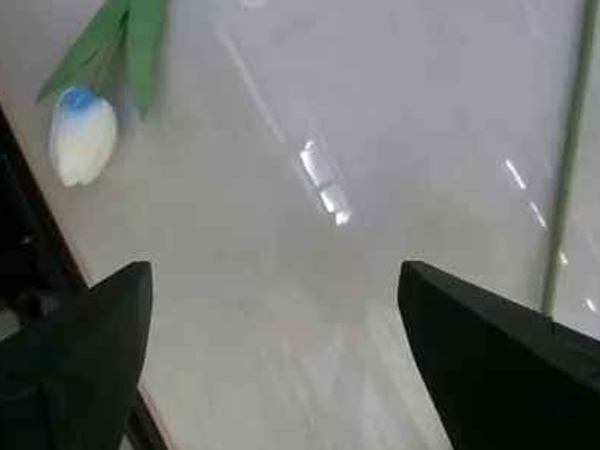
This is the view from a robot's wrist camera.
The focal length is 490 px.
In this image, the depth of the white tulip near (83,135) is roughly 0.234 meters.
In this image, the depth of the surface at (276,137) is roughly 0.253 meters.
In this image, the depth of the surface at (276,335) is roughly 0.258 meters.
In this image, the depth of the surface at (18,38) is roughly 0.278 meters.
